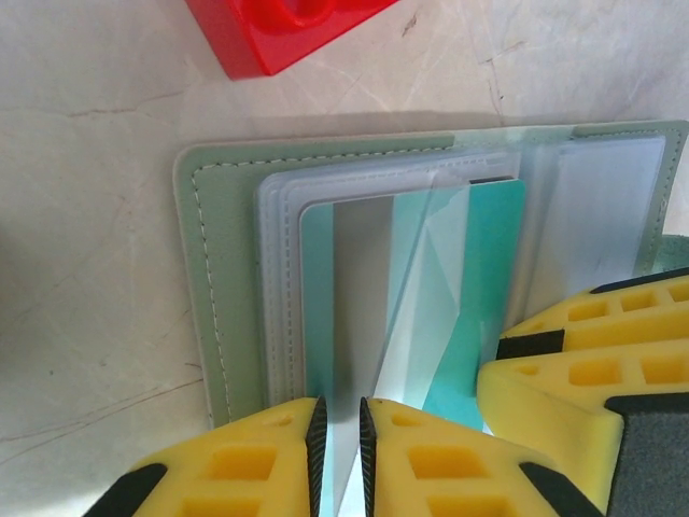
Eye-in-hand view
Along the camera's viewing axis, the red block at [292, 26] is 55 mm out.
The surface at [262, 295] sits 82 mm from the camera.
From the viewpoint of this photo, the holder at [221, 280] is 81 mm away.
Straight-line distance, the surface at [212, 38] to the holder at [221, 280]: 41 mm.
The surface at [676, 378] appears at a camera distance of 85 mm.
